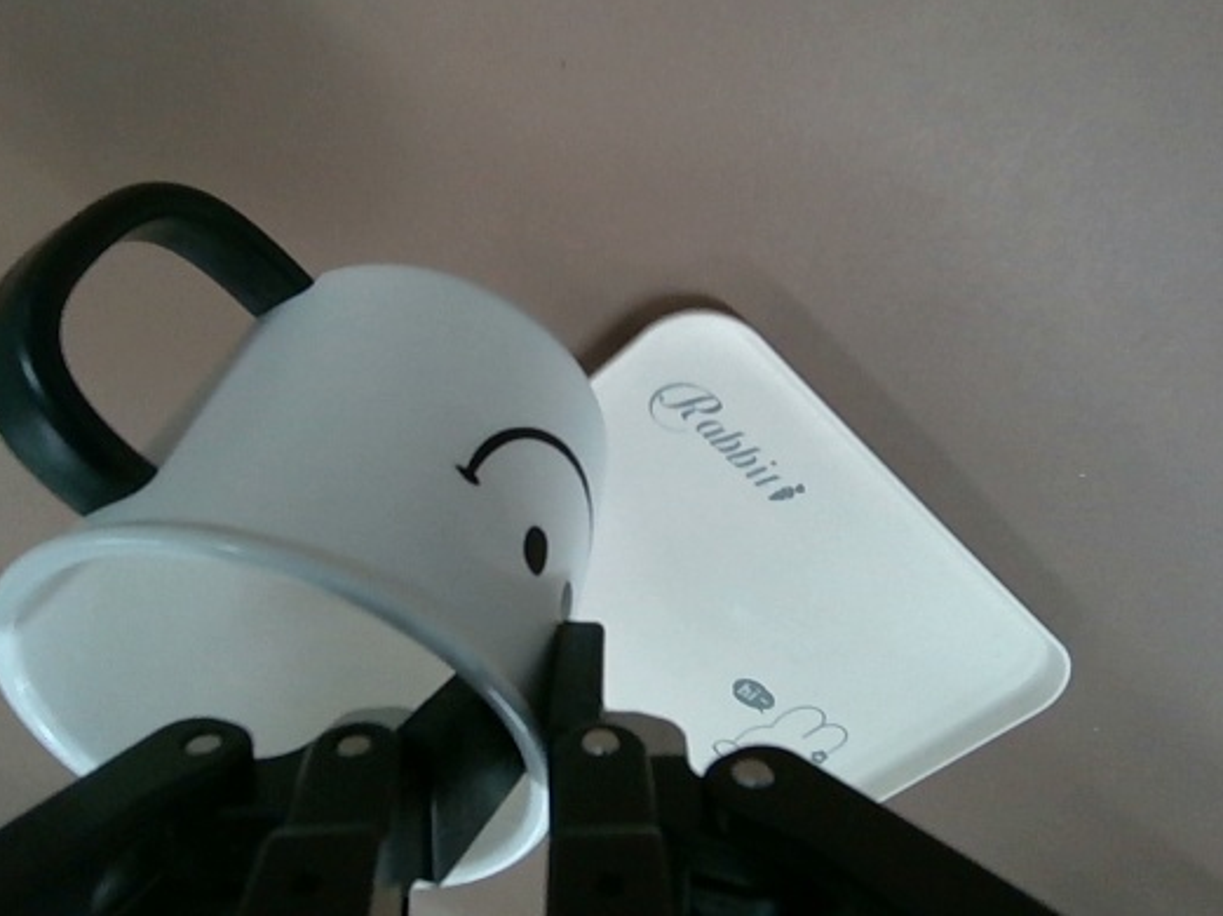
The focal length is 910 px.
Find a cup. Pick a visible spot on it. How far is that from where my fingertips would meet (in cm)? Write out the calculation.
Where the fingertips would meet: at (537, 706), depth ≈ 16.4 cm
Cup: at (360, 527), depth ≈ 13.0 cm
Ahead = object depth - fingertip depth = 13.0 - 16.4 = -3.4 cm
Right of the fingertips ≈ -2.3 cm
Down from the fingertips ≈ -3.9 cm
Total distance = √(ahead² + right² + down²) = √((-3.4)² + (-2.3)² + (-3.9)²) = 5.7 cm
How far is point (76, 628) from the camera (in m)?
0.152
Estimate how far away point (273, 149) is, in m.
0.359
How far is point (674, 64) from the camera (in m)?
0.344
